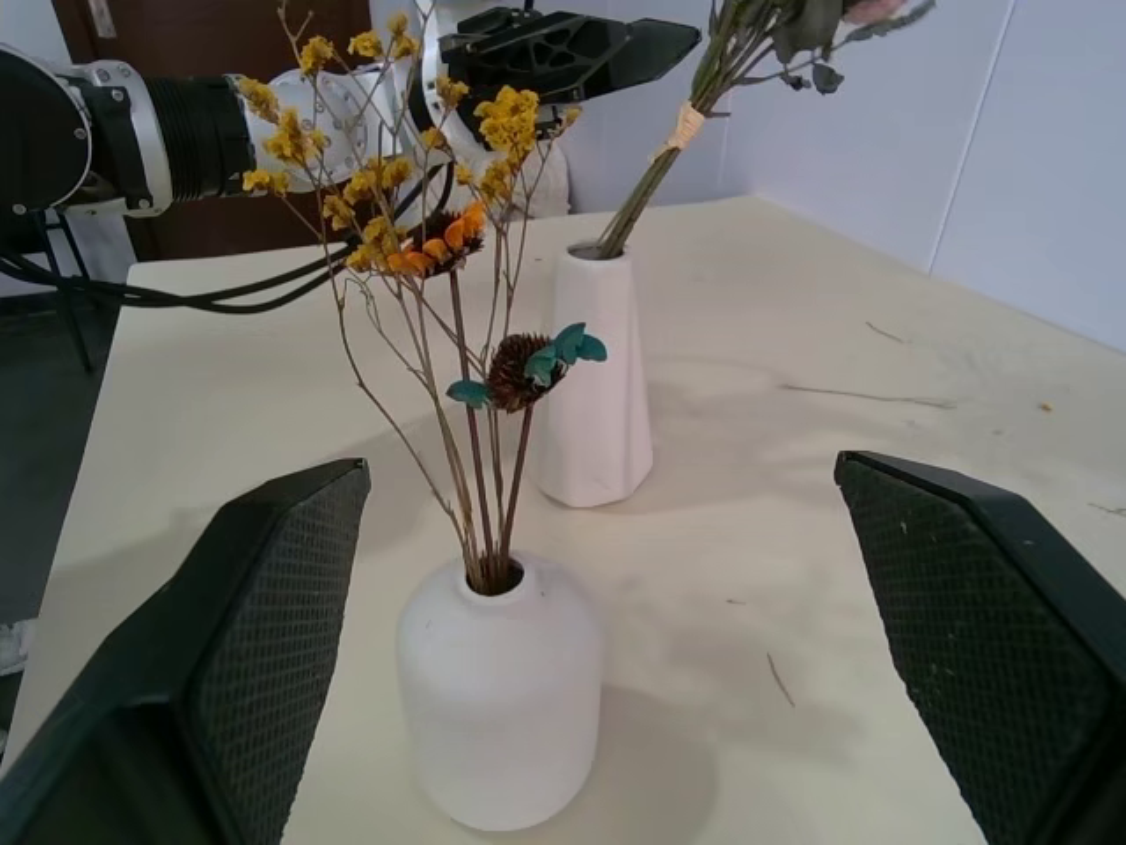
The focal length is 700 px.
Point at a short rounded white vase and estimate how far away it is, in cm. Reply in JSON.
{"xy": [498, 673], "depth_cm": 21.2}
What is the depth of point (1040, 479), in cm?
45.2
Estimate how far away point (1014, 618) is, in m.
0.066
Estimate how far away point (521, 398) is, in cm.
21.2
